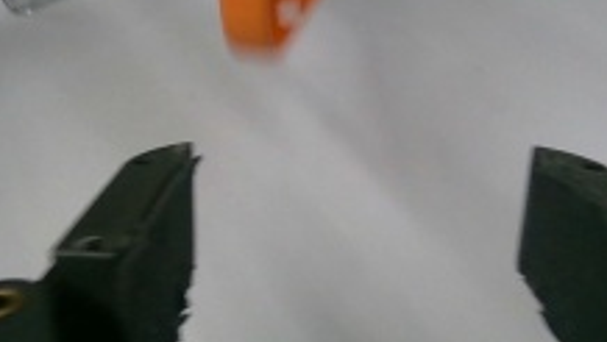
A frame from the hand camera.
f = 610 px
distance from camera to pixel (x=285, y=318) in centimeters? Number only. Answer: 17.3
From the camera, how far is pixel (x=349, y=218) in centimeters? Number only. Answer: 18.9
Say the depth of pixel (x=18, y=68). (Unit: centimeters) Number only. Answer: 25.4
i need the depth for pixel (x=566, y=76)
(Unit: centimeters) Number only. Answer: 21.0
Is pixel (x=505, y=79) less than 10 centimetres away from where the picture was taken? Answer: no
